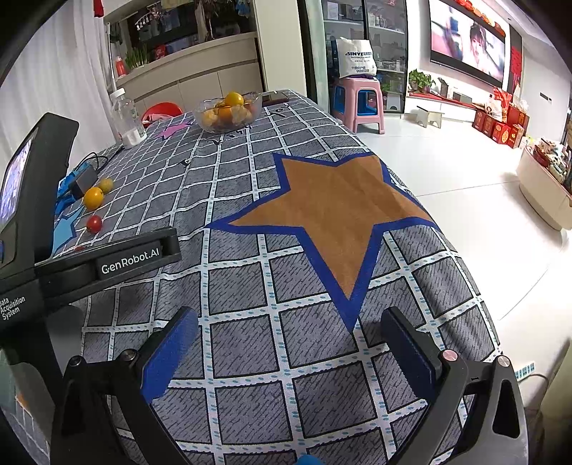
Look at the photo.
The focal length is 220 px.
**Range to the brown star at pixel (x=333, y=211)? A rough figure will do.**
17 centimetres

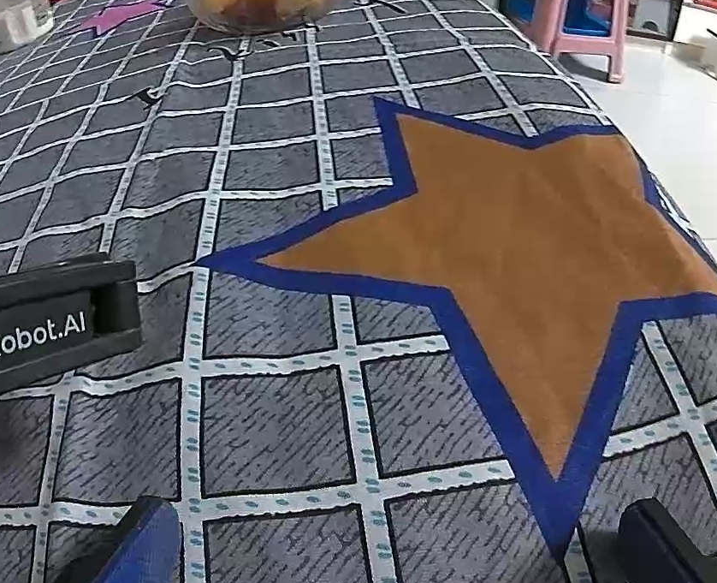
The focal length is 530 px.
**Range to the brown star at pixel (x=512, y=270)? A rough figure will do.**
16 centimetres

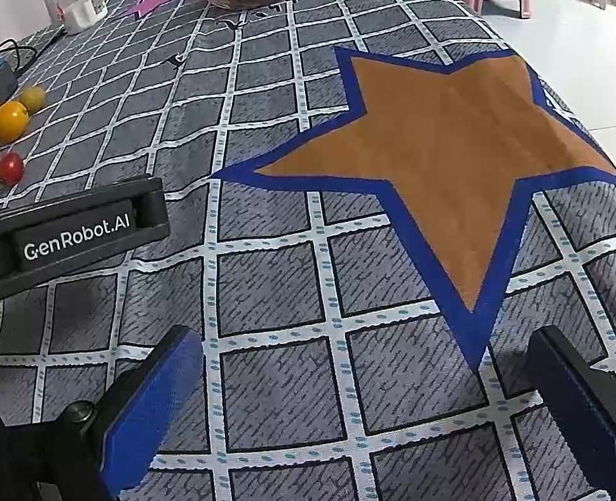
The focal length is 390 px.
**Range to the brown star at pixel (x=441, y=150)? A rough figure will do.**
16 centimetres

